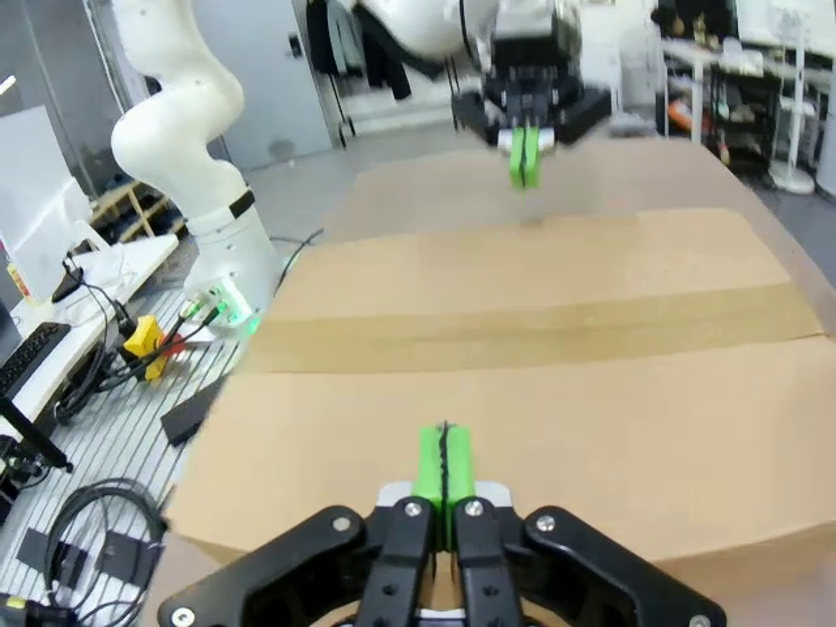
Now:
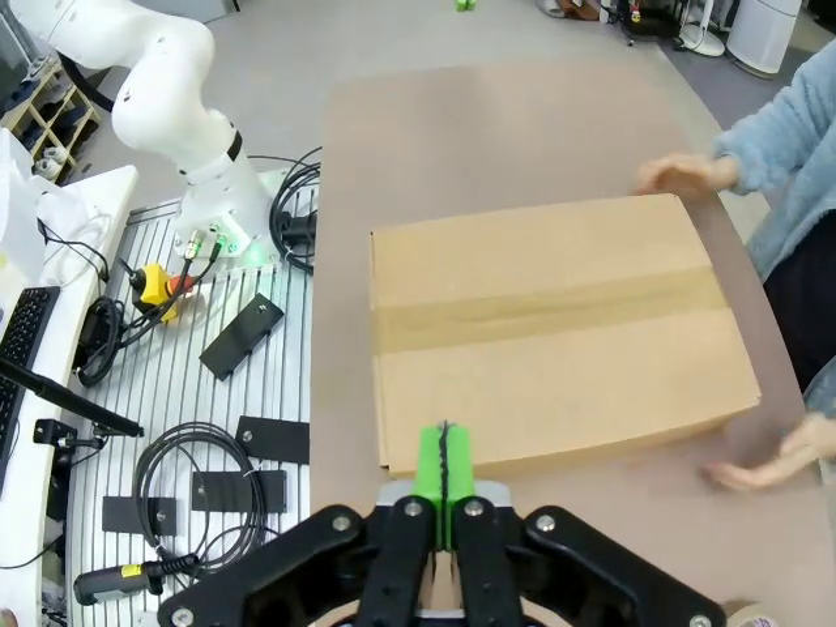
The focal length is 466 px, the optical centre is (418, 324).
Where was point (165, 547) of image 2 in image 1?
[58, 597]
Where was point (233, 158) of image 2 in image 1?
[236, 214]
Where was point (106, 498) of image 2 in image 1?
[30, 529]
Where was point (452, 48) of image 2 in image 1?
hidden
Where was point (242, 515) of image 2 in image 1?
[136, 590]
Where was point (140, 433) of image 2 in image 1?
[67, 468]
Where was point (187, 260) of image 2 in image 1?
[180, 318]
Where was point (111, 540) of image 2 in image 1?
[19, 570]
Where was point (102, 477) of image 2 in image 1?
[36, 509]
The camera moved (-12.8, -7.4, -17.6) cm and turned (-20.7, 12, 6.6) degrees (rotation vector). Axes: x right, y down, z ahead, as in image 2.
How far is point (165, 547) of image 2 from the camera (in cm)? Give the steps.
In image 1: (58, 597)
Lens distortion: too large to triangulate
Depth ≈ 56.7 cm
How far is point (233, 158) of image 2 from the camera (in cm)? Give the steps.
In image 1: (236, 214)
Lens distortion: too large to triangulate
Depth ≈ 66.5 cm
